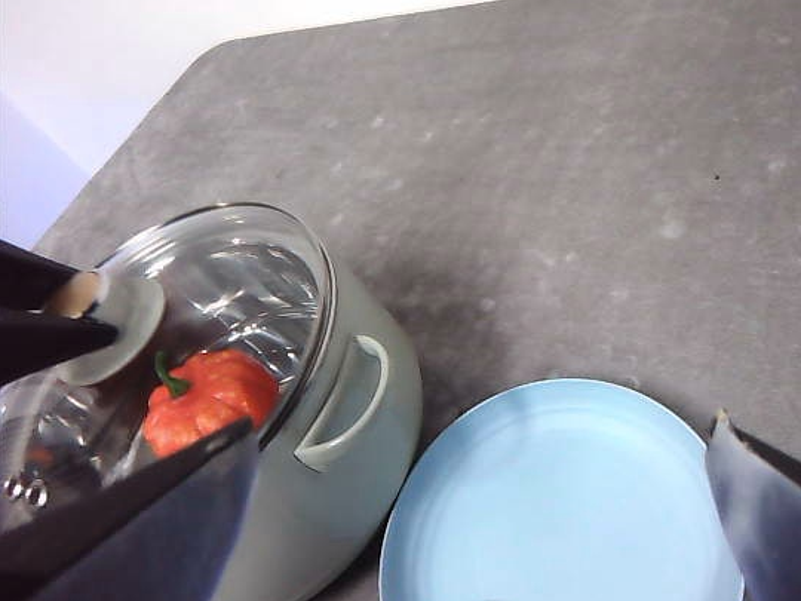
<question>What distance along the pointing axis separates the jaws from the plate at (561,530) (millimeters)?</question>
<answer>196 mm.</answer>
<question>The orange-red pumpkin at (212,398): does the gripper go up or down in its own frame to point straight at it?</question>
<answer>Down.</answer>
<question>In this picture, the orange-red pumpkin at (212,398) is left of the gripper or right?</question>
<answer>Left.</answer>
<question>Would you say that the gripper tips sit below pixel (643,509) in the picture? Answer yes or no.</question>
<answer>No.</answer>
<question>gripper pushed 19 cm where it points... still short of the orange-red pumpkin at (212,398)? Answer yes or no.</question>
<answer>Yes.</answer>
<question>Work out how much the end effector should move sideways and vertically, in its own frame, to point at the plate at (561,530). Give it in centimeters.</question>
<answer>Right 4.5 cm / down 18.6 cm.</answer>
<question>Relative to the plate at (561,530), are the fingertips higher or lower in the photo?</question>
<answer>Higher.</answer>
